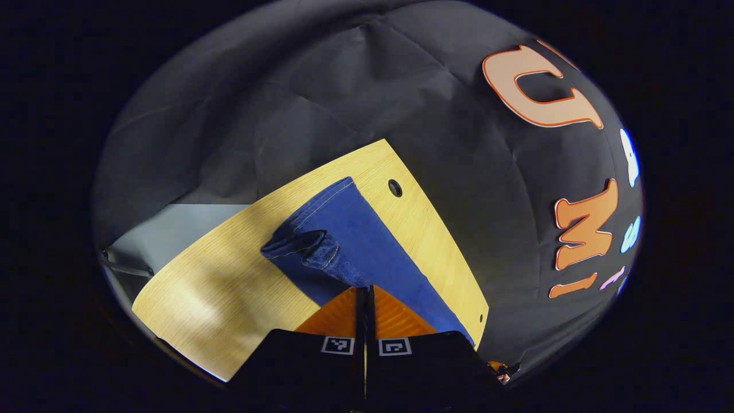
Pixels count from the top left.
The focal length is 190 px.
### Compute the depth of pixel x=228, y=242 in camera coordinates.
The camera is 19.4 centimeters from pixel x=228, y=242.

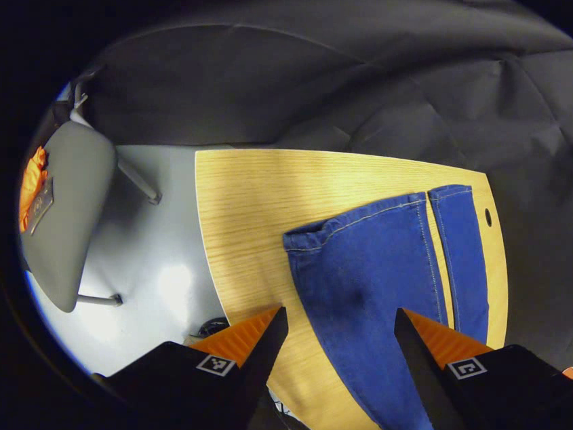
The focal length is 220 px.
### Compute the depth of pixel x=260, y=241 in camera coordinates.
The camera is 17.4 centimeters from pixel x=260, y=241.

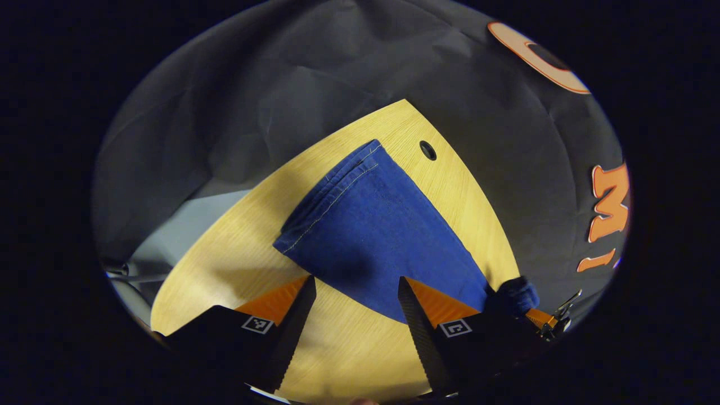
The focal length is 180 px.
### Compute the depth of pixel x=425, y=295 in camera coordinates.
The camera is 10.7 centimeters from pixel x=425, y=295.

